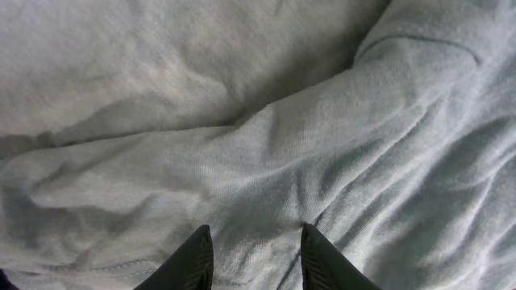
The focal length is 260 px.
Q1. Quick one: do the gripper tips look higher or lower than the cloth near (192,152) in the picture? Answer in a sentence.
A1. In the picture, the gripper tips appear lower than the cloth near (192,152).

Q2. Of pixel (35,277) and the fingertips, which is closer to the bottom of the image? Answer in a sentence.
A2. Pixel (35,277) is nearer the bottom of the image than the fingertips.

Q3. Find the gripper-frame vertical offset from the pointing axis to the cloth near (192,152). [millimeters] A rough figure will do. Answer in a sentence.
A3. Looking through the wrist camera, the vertical separation between the gripper's forward line and the cloth near (192,152) is 34 mm up.

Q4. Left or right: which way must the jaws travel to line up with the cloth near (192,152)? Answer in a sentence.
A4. To bring the tool in line with the cloth near (192,152), nudge it left.

